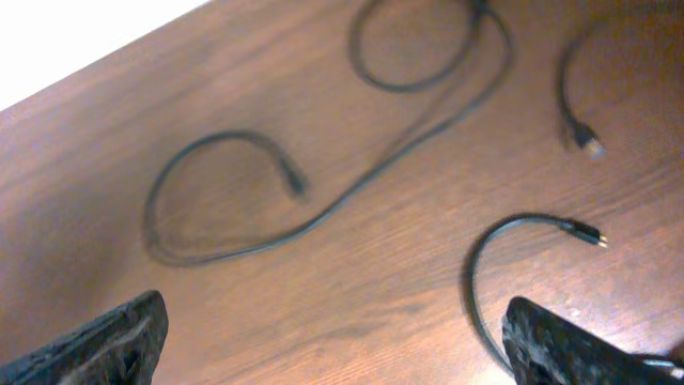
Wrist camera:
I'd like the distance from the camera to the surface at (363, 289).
Estimated at 314 mm.
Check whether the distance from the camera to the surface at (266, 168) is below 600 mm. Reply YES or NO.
YES.
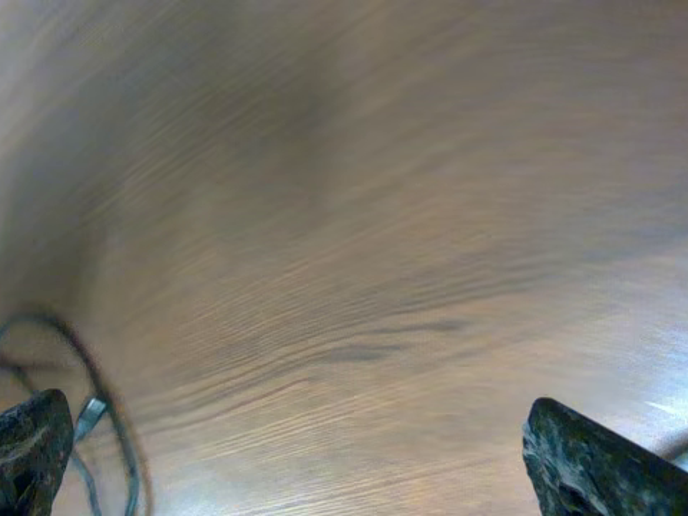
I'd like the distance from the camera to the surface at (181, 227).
Estimated at 328 mm.
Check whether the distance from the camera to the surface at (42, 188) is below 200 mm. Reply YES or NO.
NO.
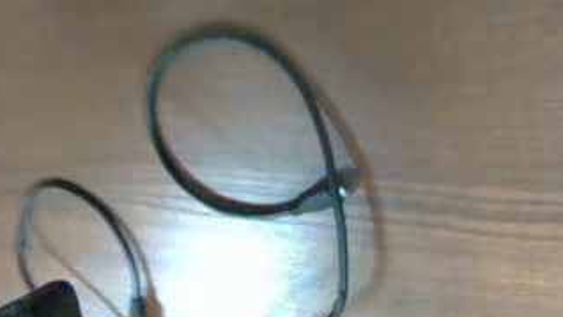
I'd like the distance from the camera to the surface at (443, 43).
Estimated at 272 mm.
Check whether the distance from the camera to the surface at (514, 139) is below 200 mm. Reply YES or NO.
NO.
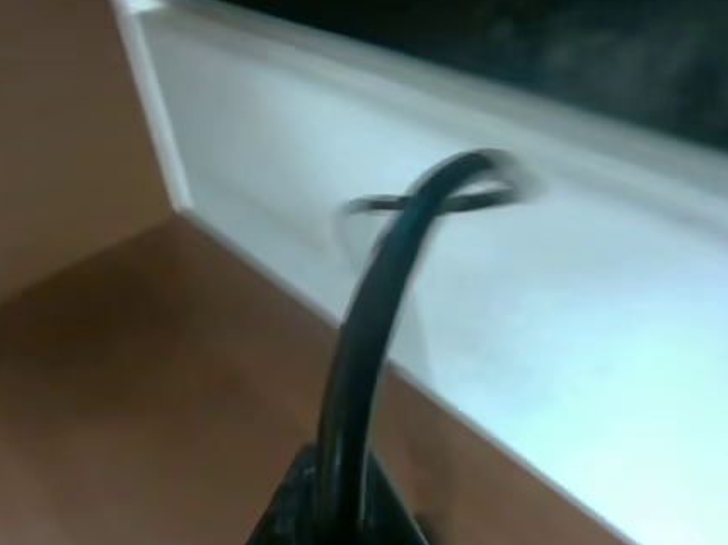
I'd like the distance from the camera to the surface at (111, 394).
Estimated at 729 mm.
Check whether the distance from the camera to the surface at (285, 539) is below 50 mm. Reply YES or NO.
NO.
